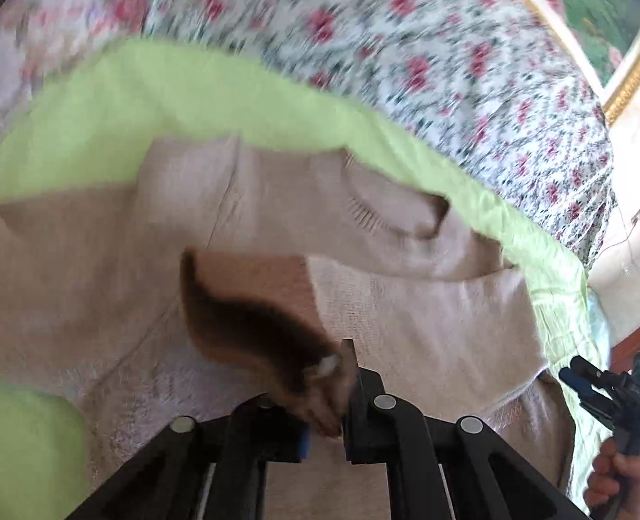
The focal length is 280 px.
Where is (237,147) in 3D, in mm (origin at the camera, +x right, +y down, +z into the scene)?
(-70, -94, 218)

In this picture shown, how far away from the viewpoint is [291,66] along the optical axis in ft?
1.019

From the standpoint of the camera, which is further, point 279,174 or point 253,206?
point 279,174

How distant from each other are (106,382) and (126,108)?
0.246m

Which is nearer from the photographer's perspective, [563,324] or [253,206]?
[253,206]

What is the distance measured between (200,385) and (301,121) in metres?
0.280

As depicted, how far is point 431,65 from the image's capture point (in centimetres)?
29.3

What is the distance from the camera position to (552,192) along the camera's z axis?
454mm

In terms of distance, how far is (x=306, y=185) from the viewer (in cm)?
24.3

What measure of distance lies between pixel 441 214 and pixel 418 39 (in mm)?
236

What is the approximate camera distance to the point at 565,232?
1.740 feet

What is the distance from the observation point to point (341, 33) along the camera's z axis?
0.263 m

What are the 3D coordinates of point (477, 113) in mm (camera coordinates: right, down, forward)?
(240, -230, 343)

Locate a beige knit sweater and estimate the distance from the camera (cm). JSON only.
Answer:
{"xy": [104, 287], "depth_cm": 12.9}

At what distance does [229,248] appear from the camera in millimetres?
176

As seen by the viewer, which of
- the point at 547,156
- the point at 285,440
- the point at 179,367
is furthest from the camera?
the point at 547,156

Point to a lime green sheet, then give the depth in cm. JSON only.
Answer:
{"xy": [151, 103], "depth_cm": 21.6}

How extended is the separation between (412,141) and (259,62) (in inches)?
9.31

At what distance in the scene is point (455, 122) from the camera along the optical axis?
0.361 meters
